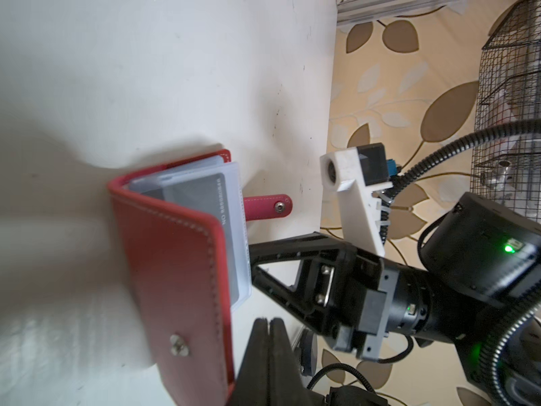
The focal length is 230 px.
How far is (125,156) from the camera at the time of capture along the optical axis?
3.95 inches

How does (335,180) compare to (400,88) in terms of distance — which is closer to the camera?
(335,180)

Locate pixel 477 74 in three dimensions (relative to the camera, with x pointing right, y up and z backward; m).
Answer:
(0.470, 0.273, -0.513)

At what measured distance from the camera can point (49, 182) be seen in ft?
0.256

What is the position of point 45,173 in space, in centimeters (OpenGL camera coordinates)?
(-7.7, 1.0, -7.7)

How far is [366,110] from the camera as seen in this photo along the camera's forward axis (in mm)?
602

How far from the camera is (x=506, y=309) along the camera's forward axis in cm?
16.6

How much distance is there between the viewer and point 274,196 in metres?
0.201

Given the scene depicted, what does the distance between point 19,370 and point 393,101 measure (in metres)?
0.706

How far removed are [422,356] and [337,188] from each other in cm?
59.3

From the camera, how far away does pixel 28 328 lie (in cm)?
7.7

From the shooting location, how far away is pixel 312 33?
1.246 feet

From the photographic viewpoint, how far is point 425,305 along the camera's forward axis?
0.183 metres

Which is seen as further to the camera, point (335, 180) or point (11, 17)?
point (335, 180)

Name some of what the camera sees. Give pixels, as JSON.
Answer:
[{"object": "card holder", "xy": [170, 267]}]

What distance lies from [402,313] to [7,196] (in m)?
0.230

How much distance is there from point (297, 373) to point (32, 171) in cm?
10.3

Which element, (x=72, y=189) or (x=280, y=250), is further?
(x=280, y=250)
